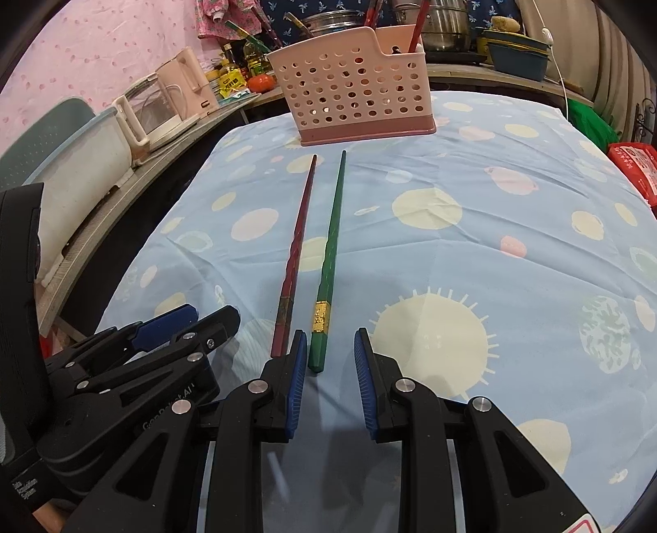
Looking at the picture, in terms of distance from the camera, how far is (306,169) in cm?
26.7

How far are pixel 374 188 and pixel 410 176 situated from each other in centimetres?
3.6

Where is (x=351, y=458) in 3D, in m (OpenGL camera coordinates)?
(0.009, -0.083, -0.093)

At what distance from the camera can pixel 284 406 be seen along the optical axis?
0.236 feet

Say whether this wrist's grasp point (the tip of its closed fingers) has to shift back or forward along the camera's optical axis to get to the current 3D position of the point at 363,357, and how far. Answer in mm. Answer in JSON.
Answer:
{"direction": "back", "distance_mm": 30}

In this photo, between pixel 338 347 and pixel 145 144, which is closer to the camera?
pixel 338 347

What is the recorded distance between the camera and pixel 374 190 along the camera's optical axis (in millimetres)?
209

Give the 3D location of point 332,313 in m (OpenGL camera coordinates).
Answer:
(0.001, -0.022, -0.146)

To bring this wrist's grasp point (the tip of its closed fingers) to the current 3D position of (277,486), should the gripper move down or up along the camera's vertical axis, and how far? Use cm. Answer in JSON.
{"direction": "down", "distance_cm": 6.6}

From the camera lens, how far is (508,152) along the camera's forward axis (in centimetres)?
20.1

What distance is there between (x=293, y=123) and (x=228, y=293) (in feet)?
1.273

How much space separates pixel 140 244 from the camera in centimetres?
60.9

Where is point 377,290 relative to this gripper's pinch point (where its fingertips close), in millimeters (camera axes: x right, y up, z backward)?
(27, 28, -17)

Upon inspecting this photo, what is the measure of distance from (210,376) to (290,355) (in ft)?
0.117

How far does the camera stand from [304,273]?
6.71 inches

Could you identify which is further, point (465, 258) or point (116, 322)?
point (116, 322)

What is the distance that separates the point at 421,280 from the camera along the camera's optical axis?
142 mm

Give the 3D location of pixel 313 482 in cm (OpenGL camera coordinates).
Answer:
(-0.8, -9.6, -8.9)

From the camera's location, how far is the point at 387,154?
0.796 feet

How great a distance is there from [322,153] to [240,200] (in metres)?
0.113

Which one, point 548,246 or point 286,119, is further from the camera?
point 286,119

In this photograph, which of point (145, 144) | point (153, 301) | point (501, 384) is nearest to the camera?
point (501, 384)

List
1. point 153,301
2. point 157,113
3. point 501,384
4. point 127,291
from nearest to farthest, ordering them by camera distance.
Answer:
point 501,384 < point 153,301 < point 127,291 < point 157,113

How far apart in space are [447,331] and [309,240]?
0.384 feet

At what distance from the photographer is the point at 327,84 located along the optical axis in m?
0.240

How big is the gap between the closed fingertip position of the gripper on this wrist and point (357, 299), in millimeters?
33

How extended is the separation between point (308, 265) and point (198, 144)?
2.068 ft
